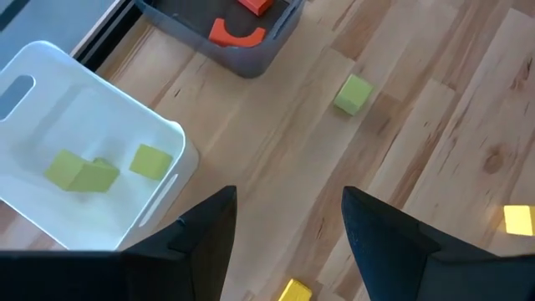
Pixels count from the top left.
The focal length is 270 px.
Query: Is the dark grey bin at x=251, y=50 less than 400 mm from where the fingers end? Answer yes or no.
Result: Yes.
Query: In this image, is the white bin at x=100, y=109 less than 400 mm from the tips of the fingers? Answer yes or no.
Result: Yes.
Query: Distance from the end of the fingers to the green cube, please. (Unit: mm)
Result: 227
